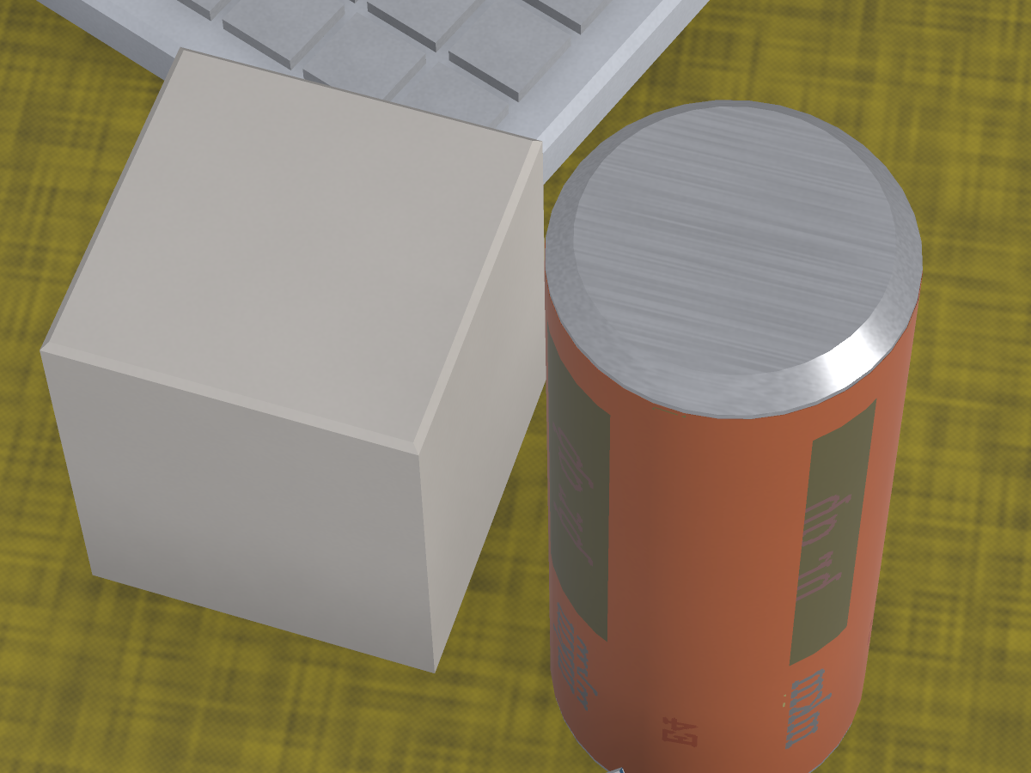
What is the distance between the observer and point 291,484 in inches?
23.32

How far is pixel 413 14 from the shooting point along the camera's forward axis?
0.687 m

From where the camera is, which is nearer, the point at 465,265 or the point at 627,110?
the point at 465,265

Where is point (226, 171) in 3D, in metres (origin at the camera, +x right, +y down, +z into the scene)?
(-0.046, -0.034, 0.597)

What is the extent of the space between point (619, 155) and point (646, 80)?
0.174 meters

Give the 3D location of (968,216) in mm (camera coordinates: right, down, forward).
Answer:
(83, -31, 682)

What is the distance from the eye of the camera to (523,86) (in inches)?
26.68

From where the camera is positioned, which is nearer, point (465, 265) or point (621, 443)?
point (621, 443)

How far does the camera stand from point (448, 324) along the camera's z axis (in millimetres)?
581

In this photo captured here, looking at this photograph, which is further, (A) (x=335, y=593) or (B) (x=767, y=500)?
(A) (x=335, y=593)

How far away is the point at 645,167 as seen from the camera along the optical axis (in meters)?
0.526

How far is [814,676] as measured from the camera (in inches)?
23.10

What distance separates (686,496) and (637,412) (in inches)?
0.78

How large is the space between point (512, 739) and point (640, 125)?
138mm

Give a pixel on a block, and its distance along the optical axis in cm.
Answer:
(303, 356), 57.9 cm

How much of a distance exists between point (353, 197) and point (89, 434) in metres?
0.057

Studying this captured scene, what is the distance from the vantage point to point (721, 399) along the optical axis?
509mm

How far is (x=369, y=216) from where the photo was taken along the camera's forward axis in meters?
0.592
